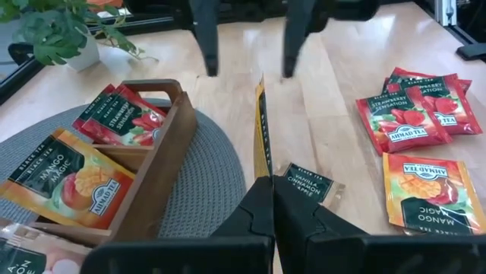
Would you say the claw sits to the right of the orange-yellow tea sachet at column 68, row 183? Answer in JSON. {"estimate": true}
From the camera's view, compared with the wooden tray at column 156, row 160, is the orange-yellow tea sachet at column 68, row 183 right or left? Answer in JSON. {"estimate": "left"}
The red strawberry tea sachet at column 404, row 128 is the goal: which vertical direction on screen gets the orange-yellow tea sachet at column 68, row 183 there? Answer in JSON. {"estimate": "up"}
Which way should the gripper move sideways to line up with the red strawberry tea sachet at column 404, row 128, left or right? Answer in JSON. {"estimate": "right"}
